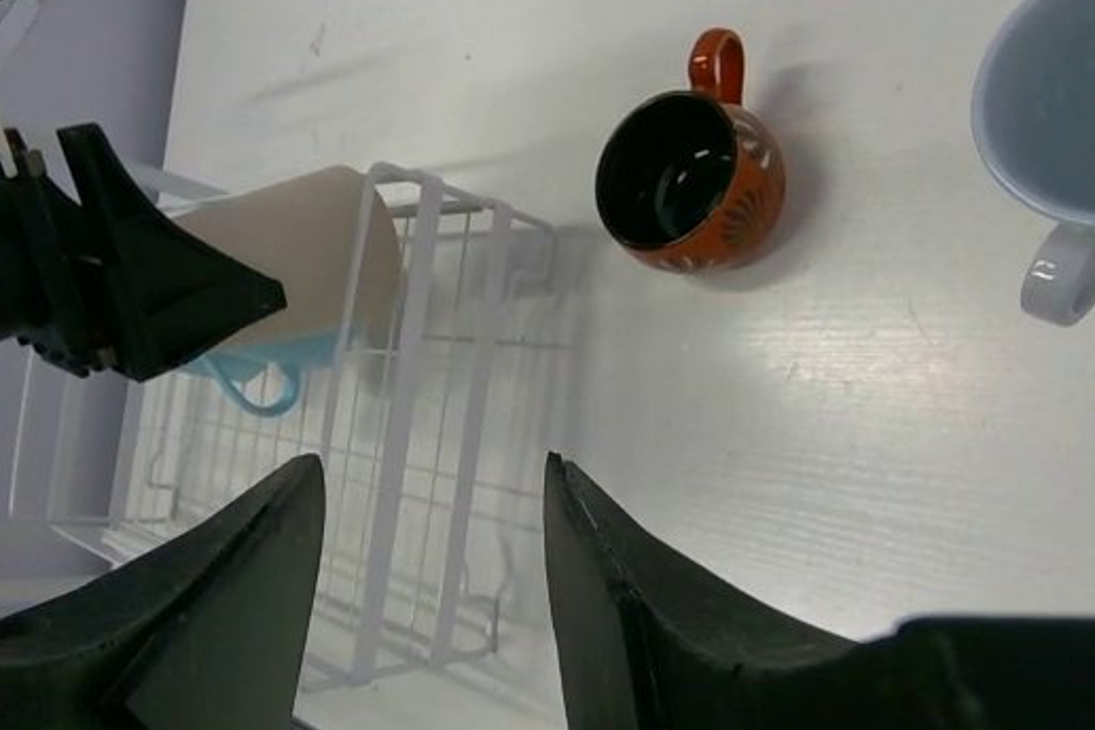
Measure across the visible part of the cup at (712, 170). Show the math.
Physical size ≈ 8.2 cm
Edge pixels: (642, 106), (773, 226)
Apparent size = √((773 - 642)² + (226 - 106)²) = 178 px
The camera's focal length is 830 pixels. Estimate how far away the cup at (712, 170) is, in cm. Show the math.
Depth = focal length × physical size / apparent size = 830 × 8.2 / 178 = 38.2 cm
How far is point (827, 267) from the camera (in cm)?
37.7
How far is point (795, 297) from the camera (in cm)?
38.6
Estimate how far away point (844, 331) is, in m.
0.37
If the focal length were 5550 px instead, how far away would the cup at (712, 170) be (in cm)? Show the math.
Depth = focal length × physical size / apparent size = 5550 × 8.2 / 178 = 255.7 cm
